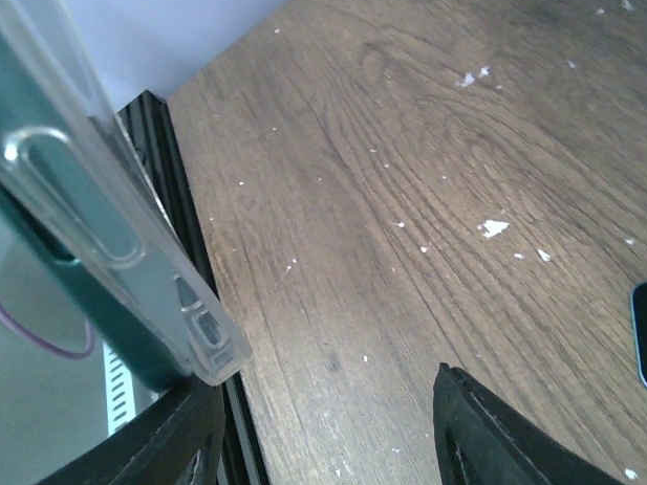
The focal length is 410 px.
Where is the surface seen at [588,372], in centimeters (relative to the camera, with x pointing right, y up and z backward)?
(17.0, -8.3, -25.9)

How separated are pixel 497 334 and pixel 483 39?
0.300m

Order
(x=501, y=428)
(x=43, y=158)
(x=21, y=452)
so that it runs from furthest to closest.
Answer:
(x=21, y=452)
(x=501, y=428)
(x=43, y=158)

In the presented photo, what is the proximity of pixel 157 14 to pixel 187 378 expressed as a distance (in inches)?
27.38

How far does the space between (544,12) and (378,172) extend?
0.730ft

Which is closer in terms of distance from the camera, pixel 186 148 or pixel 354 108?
pixel 354 108

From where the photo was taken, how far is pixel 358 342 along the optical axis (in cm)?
33.8

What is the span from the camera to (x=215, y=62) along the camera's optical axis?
0.634 meters

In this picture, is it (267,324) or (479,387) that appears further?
(267,324)

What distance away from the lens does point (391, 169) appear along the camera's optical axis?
1.299ft

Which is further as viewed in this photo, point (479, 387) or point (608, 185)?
point (608, 185)

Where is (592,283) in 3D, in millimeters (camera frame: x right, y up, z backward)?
(185, -28, -279)

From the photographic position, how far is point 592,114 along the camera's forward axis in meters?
0.328

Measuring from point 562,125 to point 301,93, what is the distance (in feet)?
0.968

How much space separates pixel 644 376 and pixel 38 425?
586mm

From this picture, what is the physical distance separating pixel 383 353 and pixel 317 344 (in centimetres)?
6.1

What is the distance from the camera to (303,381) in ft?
1.133

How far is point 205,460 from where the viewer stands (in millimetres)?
87

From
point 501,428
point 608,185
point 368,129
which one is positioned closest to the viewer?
point 501,428

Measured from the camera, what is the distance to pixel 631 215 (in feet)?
0.935

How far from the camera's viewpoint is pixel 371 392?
0.315 metres

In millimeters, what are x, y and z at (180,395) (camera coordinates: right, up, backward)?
(-27, -29, -77)

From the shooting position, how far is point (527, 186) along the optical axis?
328mm
